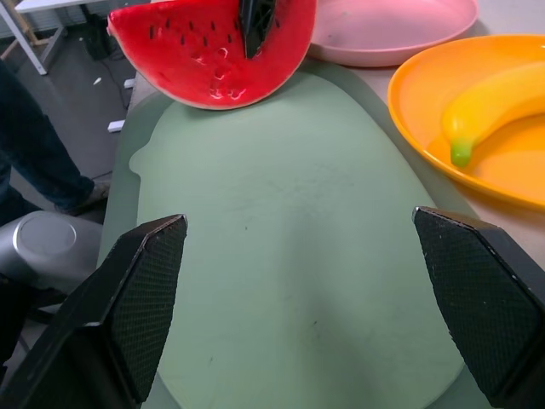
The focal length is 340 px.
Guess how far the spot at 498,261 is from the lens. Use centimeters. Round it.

About 7 centimeters from the camera.

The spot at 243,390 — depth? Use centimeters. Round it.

It's about 14 centimeters away.

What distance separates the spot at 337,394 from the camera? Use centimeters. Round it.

14 centimeters.

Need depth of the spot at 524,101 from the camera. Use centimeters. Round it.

Depth: 22 centimeters.

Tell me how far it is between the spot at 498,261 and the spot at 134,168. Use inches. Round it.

I get 9 inches.

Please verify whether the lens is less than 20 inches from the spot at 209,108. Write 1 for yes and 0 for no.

1

